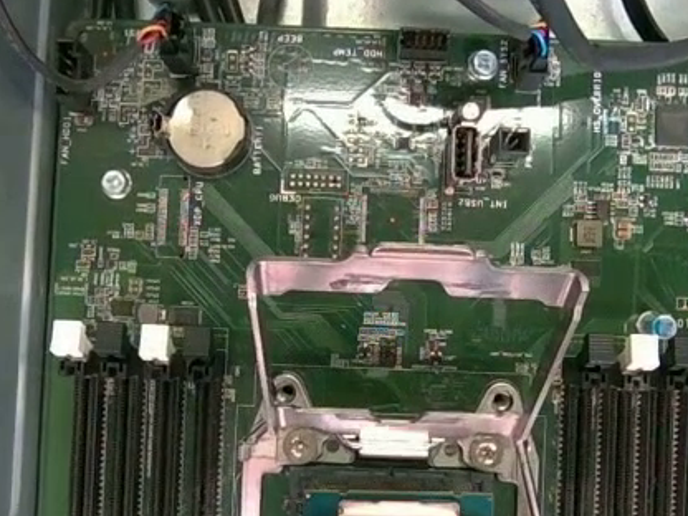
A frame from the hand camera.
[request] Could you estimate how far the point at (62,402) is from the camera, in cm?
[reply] 16.6 centimeters
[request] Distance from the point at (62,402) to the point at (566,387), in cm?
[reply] 12.9 centimeters
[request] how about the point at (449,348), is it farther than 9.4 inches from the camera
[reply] nope
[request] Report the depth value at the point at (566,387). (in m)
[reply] 0.165 meters
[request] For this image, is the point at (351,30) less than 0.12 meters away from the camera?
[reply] nope
